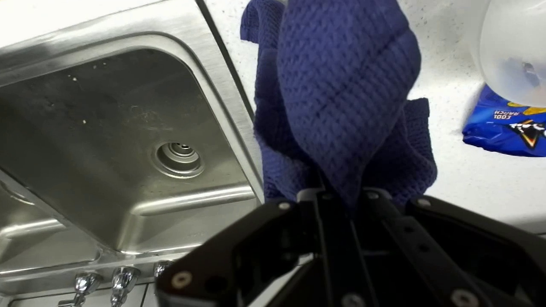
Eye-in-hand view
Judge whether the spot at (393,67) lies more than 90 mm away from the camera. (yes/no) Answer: yes
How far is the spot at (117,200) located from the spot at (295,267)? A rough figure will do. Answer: around 698 mm
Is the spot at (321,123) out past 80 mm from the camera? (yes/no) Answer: yes
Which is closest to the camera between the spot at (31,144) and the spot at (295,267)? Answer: the spot at (295,267)
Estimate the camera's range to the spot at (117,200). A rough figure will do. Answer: around 715 mm
